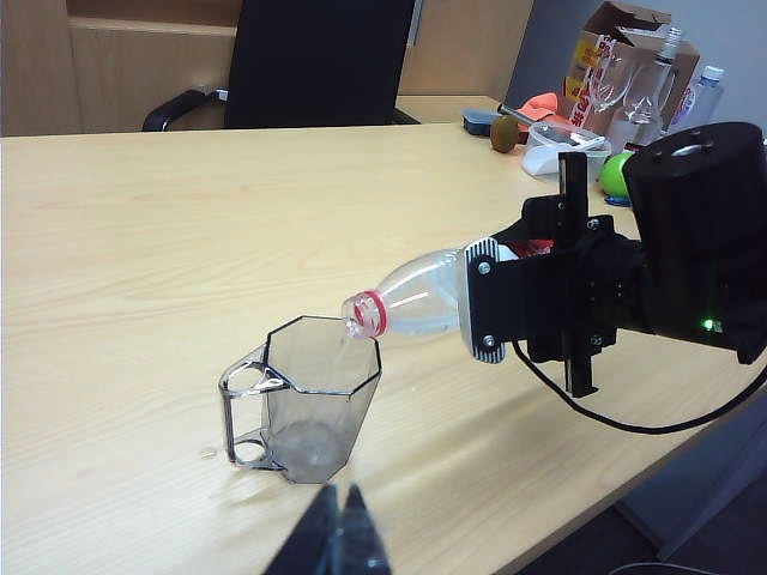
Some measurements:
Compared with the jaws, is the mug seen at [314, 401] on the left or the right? I'd say left.
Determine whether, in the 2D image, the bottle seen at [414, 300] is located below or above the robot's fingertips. The bottle seen at [414, 300] appears above the robot's fingertips in the 2D image.
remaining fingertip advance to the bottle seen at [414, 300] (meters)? I'd say 0.251 meters.
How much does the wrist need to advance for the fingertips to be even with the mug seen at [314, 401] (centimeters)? About 20.0 centimeters.
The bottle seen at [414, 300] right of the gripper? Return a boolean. true
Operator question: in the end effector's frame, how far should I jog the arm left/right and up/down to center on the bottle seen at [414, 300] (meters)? Shift 0.020 meters right and 0.104 meters down.
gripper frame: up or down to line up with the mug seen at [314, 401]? Go down.
